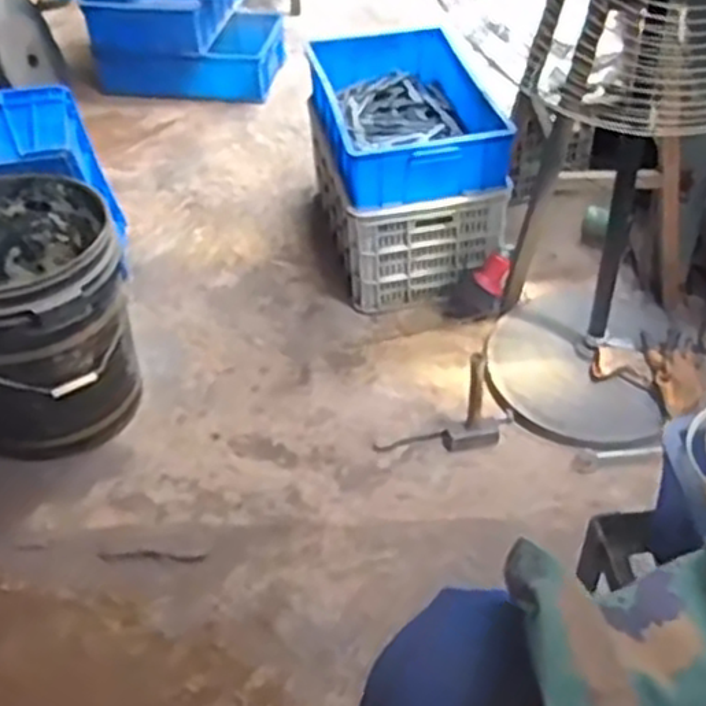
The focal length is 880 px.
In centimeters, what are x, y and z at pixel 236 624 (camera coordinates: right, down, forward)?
(-19.4, 45.9, 155.8)

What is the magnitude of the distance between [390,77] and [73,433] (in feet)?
3.805

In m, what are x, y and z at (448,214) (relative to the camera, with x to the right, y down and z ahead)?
(0.222, -0.320, 2.007)

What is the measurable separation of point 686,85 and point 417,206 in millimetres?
694

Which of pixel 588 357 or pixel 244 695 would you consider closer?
pixel 244 695

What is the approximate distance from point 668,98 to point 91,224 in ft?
4.371

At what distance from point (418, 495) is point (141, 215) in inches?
50.80

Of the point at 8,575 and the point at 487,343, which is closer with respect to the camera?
the point at 8,575

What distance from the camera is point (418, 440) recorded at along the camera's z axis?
5.973ft

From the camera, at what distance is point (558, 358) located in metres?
1.910

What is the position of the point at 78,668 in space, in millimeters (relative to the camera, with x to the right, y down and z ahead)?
(-439, 508, 1516)

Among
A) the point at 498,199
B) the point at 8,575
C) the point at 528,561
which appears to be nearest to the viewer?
the point at 528,561

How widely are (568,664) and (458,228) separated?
179.0 cm

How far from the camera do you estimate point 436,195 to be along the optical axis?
1.948 metres

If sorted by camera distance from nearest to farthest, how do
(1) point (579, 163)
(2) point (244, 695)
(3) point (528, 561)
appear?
(3) point (528, 561) → (2) point (244, 695) → (1) point (579, 163)

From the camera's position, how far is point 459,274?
213.0 cm

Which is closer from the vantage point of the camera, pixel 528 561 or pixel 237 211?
pixel 528 561

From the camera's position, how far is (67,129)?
5.987ft

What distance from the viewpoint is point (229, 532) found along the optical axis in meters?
1.691

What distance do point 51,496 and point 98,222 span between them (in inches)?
21.76

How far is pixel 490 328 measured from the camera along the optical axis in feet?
6.863

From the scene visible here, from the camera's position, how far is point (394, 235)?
199.6 centimetres

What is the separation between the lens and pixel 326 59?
2.225 meters
